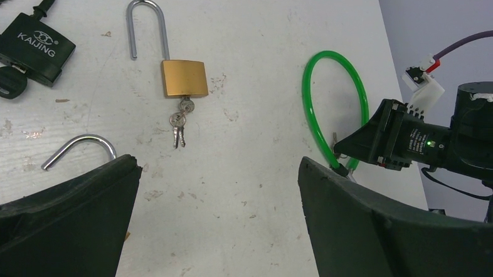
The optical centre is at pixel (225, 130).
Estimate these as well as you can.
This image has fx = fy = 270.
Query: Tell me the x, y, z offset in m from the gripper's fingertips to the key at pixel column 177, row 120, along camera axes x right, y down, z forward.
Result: [-0.055, -0.029, 0.190]
